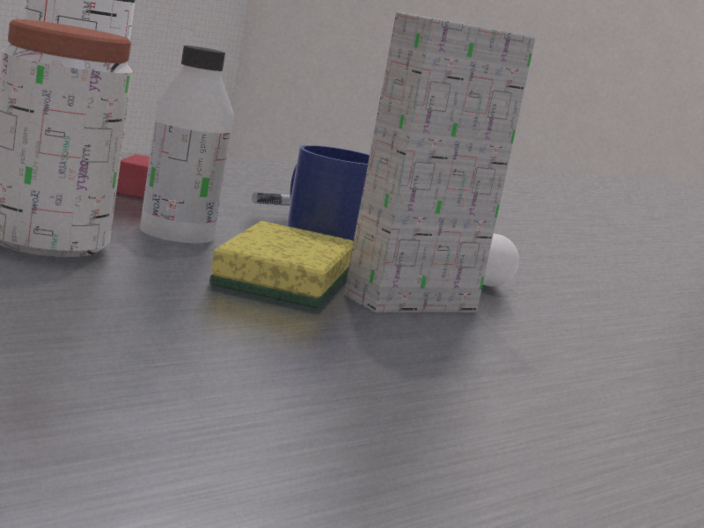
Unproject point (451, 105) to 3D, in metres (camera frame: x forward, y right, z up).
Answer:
(0.697, 0.062, 0.099)

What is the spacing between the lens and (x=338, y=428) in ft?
1.678

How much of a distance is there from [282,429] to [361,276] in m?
0.240

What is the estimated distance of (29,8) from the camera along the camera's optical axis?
90.6 cm

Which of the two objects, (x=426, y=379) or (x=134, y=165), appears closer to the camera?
(x=426, y=379)

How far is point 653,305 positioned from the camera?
884 mm

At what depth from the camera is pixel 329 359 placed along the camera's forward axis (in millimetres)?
606

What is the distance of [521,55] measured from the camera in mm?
716

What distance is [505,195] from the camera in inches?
52.12

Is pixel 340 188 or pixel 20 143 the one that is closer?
pixel 20 143

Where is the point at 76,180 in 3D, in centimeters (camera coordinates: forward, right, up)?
(69.3, -17.1, 5.2)

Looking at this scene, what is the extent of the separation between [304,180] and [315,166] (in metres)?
0.015

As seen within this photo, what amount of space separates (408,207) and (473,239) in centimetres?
6.2

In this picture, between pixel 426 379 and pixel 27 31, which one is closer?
pixel 426 379

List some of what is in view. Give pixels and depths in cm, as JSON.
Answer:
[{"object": "jar", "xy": [61, 136], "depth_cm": 68.2}, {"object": "box", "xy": [436, 165], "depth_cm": 70.5}, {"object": "sponge", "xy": [282, 263], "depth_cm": 69.8}, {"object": "bottle", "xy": [188, 151], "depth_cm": 78.9}]

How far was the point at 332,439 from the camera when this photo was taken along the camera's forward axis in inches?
19.56

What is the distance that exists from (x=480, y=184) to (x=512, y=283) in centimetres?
16.1

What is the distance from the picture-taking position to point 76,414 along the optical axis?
1.550 feet
